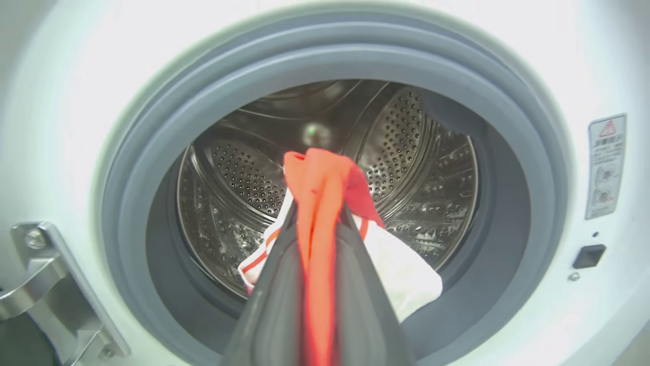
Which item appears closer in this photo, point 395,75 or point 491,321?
point 395,75

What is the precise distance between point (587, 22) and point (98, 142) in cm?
27.2

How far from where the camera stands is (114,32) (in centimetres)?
11.8

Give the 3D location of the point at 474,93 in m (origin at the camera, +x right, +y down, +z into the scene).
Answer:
(0.082, -0.045, 0.133)

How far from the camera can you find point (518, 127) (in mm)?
142

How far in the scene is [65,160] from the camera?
14.5cm

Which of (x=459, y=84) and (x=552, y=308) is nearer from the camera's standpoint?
(x=459, y=84)

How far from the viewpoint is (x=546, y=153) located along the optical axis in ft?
0.495

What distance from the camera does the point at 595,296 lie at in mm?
211

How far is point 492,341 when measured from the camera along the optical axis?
0.238m

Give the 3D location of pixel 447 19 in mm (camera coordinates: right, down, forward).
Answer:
(61, -77, 120)

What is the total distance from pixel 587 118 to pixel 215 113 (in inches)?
8.56

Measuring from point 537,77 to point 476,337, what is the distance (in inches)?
9.10

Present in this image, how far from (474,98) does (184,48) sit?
0.153m

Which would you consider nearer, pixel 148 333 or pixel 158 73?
pixel 158 73

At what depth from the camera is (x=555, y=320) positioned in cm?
22.7

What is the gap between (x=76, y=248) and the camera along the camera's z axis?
17.1cm

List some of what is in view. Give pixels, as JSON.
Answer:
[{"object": "steel drum", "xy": [244, 173]}, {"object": "door hinge", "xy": [45, 274]}, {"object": "red fabric", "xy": [320, 193]}]
